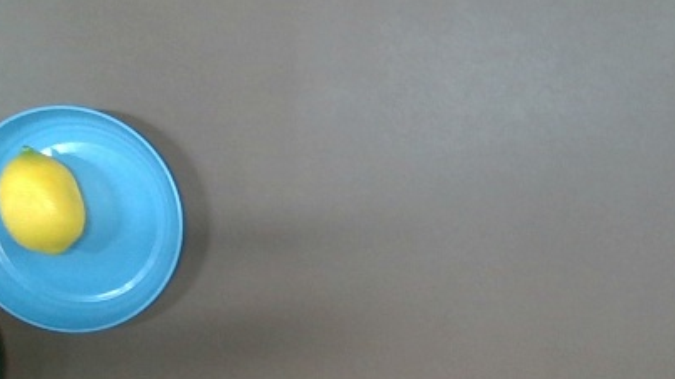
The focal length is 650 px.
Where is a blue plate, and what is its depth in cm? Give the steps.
Location: (86, 289)
Opposite edges: (68, 106), (68, 331)
Size in the image = 331 - 106 = 225 px
Physical size ~ 19.7 cm
Depth = focal length * physical size / size in the image = 650 * 19.7 / 225 = 56.9 cm
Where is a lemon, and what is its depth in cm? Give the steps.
Location: (37, 193)
Opposite edges: (7, 166), (74, 240)
Size in the image = sqrt((74 - 7)**2 + (240 - 166)**2) = 100 px
Physical size ~ 7.8 cm
Depth = focal length * physical size / size in the image = 650 * 7.8 / 100 = 50.7 cm
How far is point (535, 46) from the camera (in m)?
0.567
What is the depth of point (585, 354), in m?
0.605
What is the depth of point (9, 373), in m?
0.599
